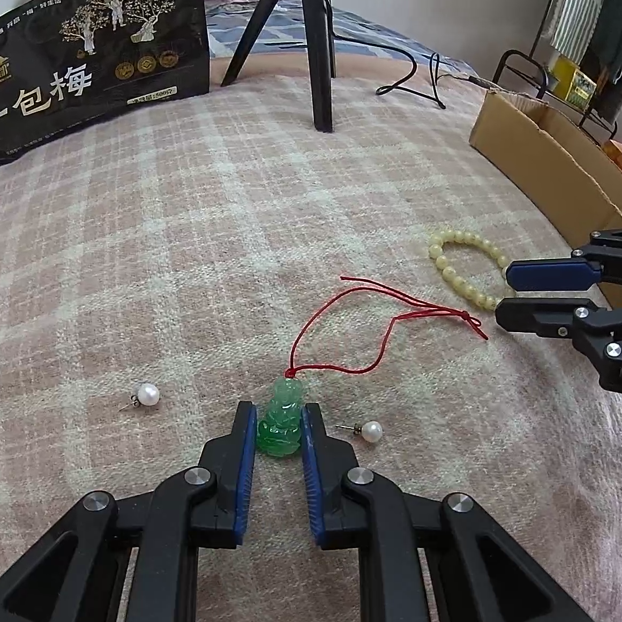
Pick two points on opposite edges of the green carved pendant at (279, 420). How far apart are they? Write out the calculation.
Real size ≈ 3.0 cm
Edges: (276, 457), (284, 378)
Size in pixels = √((284 - 276)² + (457 - 378)²) = 79 px
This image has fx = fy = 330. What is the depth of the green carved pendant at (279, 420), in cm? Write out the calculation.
Distance = focal length × real size / size in pixels = 330 × 3.0 / 79 = 12.5 cm
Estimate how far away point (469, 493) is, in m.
0.107
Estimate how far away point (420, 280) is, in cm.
15.4
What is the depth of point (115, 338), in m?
0.131
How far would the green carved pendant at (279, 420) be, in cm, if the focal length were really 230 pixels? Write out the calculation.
Distance = focal length × real size / size in pixels = 230 × 3.0 / 79 = 8.7 cm
